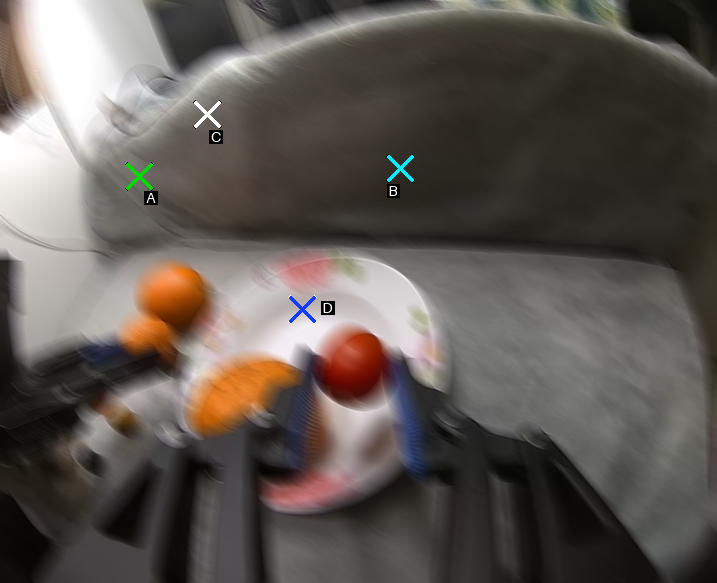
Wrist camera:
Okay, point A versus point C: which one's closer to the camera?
point C
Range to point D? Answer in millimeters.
224
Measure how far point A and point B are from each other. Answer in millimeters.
343
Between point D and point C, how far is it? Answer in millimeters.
196
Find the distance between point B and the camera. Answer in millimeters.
211
